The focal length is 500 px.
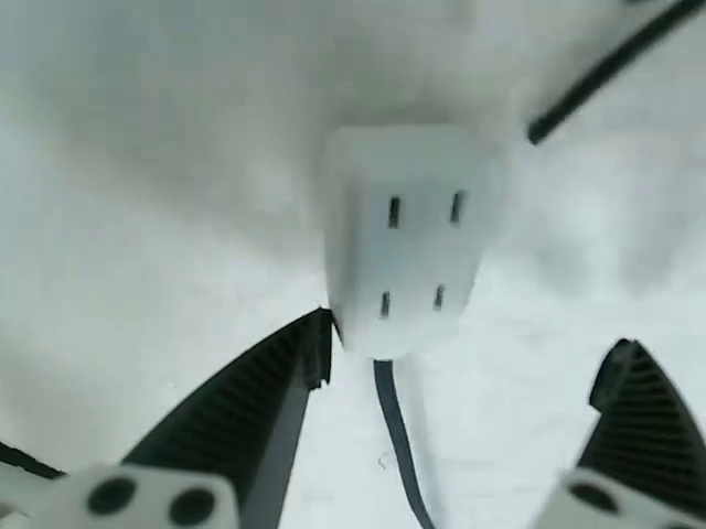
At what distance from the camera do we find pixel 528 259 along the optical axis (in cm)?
12.2

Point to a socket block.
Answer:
[407,243]

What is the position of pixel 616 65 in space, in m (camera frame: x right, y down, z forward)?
(0.047, -0.037, 0.094)

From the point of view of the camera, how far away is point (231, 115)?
11.0cm

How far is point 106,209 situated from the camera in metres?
0.130

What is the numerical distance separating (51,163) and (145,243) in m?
0.029

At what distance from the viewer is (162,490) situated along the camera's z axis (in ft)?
0.239

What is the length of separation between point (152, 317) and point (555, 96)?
125 mm

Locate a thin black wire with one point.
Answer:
(397, 440)

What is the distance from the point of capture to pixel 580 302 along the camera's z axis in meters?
0.127

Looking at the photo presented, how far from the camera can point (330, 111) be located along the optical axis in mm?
106

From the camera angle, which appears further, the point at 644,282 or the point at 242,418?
the point at 644,282

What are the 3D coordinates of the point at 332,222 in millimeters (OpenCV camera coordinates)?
(-7, -10, 116)

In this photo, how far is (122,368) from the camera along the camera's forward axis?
167mm

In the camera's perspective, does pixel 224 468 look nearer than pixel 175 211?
Yes

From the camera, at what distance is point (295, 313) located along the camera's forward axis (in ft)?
0.468

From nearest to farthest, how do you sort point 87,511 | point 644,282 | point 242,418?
point 87,511 < point 242,418 < point 644,282

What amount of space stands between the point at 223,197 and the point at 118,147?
0.087ft
